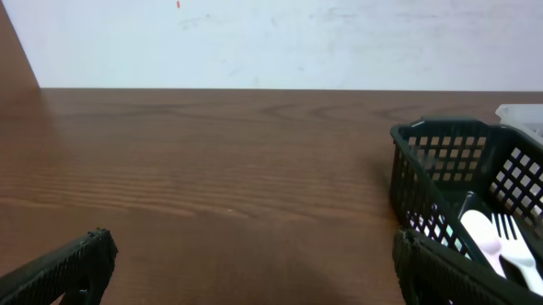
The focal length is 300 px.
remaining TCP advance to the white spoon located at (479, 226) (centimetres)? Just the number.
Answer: 15
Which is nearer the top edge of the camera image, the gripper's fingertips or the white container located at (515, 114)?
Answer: the white container located at (515, 114)
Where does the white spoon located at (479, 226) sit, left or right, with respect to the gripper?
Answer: right
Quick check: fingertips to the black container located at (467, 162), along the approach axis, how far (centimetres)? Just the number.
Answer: 21
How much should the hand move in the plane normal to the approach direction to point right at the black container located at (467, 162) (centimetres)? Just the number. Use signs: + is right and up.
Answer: 24, -9
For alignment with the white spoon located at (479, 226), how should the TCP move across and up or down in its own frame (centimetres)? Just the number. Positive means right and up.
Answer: 22, -13
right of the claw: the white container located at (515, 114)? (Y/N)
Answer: Y
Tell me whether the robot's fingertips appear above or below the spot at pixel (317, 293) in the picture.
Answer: above
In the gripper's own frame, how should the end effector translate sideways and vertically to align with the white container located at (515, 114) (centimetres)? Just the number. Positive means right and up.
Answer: 30, -5
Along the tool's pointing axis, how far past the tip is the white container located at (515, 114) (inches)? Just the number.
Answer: 10
